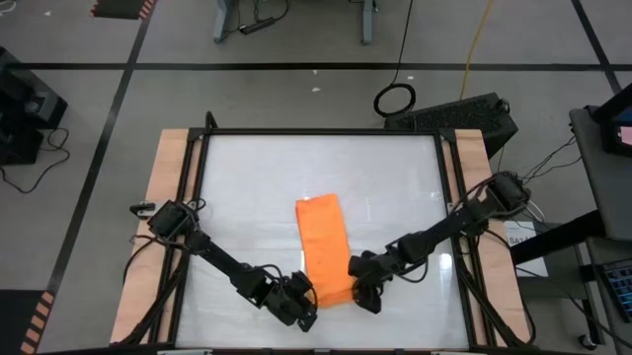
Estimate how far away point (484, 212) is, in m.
0.654
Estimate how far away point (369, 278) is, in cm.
75.6
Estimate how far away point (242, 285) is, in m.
0.742
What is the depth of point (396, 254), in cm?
77.4
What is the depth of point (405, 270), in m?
0.757
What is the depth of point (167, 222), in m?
0.667
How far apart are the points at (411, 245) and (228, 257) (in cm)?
43.1
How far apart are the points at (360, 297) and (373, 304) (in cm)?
3.6
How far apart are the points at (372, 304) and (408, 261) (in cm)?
14.6
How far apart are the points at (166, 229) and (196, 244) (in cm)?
7.1
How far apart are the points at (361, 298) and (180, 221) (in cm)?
48.1
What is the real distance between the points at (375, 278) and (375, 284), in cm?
11.3
